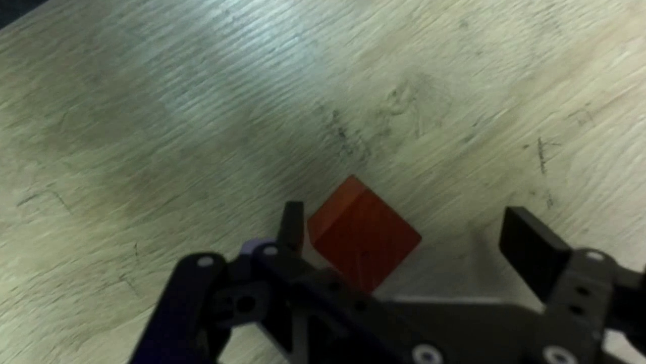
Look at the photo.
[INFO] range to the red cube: 171 mm
